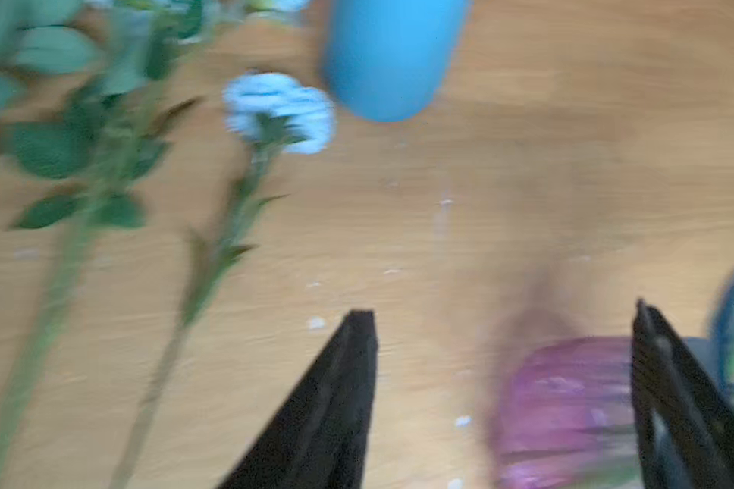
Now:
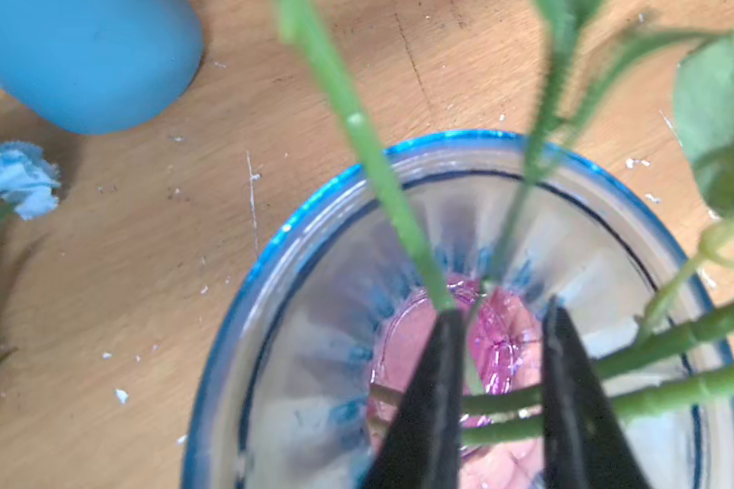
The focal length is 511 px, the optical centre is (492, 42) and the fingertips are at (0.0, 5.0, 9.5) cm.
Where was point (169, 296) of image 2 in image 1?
[365, 262]
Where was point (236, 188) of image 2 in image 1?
[430, 203]
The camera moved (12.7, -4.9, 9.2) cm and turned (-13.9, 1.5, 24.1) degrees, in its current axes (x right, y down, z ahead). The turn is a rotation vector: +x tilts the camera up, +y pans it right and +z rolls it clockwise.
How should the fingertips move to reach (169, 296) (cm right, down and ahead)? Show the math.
In image 1: (365, 262)
Lens distortion: small
Without the rotation = (365, 262) rotated by (13.9, -1.5, -24.1) degrees = (431, 162)
Parallax in x = 431 − 169 = 262 px
Pixels from centre = 431 − 492 = -61 px
Depth = (focal length × move right − pixels from centre × move ahead) ÷ parallax = (511 × 12.7 − (-61) × 9.2) ÷ 262 = (6489.7 − (-561.2)) ÷ 262 = 7050.9 ÷ 262 = 26.9 cm
Right of the camera ≈ -17.1 cm
Down from the camera ≈ 12.6 cm
From the fingertips = (right, down, depth) − fingertips = (-17.1, 12.6, 26.9) − (0.0, 5.0, 9.5) = (-17.1, 7.6, 17.4) cm
Is that point where the fingertips would close? no
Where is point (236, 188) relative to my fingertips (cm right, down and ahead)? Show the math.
In image 1: (430, 203)
Lens distortion: small
Without the rotation = (430, 203) rotated by (13.9, -1.5, -24.1) degrees = (463, 91)
Parallax in x = 463 − 236 = 227 px
Pixels from centre = 463 − 492 = -29 px
Depth = (focal length × move right − pixels from centre × move ahead) ÷ parallax = (511 × 12.7 − (-29) × 9.2) ÷ 227 = (6489.7 − (-266.8)) ÷ 227 = 6756.5 ÷ 227 = 29.8 cm
Right of the camera ≈ -15.0 cm
Down from the camera ≈ 8.0 cm
From the fingertips = (right, down, depth) − fingertips = (-15.0, 8.0, 29.8) − (0.0, 5.0, 9.5) = (-15.0, 3.0, 20.3) cm
Is that point where the fingertips would close? no
